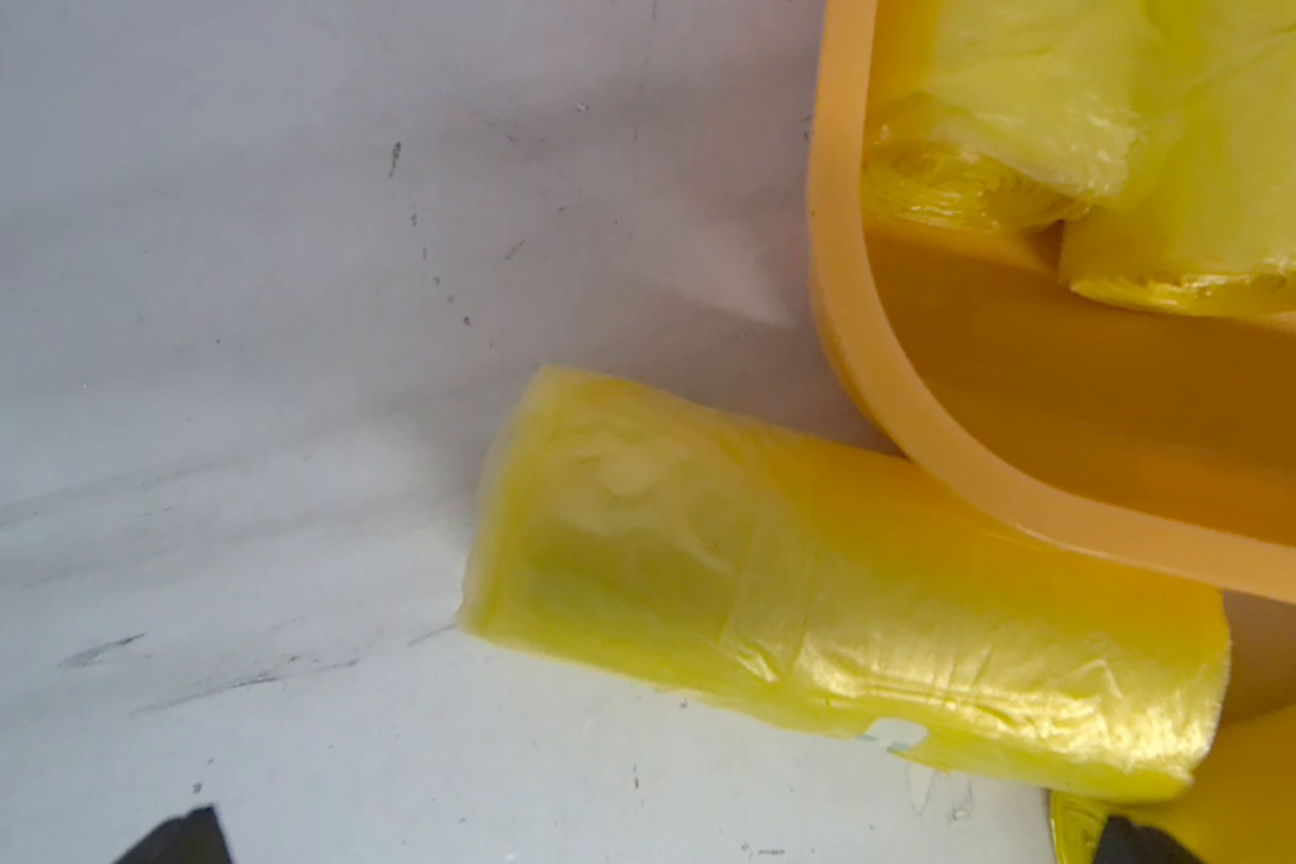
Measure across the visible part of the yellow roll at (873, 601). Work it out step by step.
Real size: about 13.4 cm
Edges: (484, 491), (1219, 699)
Size in pixels = sqrt((1219 - 484)^2 + (699 - 491)^2) = 764 px
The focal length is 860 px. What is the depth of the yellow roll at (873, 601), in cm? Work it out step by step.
Depth = focal length * real size / size in pixels = 860 * 13.4 / 764 = 15.1 cm
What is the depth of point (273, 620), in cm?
18.4
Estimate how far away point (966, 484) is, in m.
0.13
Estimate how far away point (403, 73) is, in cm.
19.6
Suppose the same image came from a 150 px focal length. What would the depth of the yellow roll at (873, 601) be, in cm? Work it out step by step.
Depth = focal length * real size / size in pixels = 150 * 13.4 / 764 = 2.6 cm
